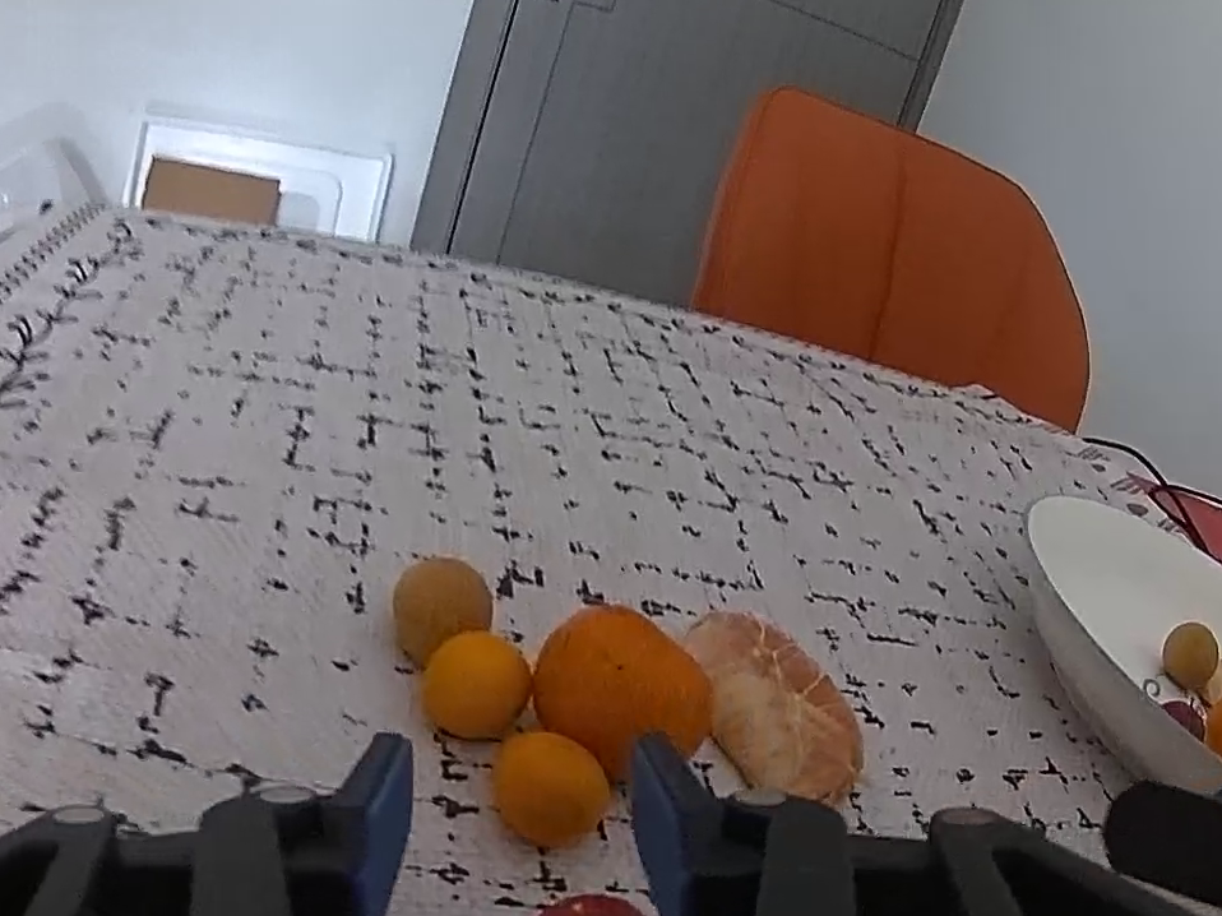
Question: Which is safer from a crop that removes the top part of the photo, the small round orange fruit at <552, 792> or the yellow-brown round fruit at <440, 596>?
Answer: the small round orange fruit

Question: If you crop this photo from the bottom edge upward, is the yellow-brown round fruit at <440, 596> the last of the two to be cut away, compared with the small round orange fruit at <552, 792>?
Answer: yes

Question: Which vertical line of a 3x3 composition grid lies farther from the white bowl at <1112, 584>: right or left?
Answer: left

